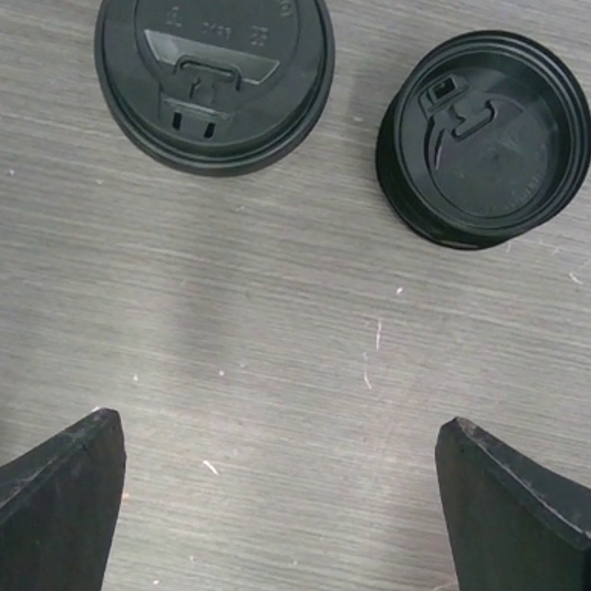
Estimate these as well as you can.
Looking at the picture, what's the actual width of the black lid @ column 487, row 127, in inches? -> Measured across, the black lid @ column 487, row 127 comes to 3.8 inches.
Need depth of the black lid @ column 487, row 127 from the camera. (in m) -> The camera is separated from the black lid @ column 487, row 127 by 0.307 metres.
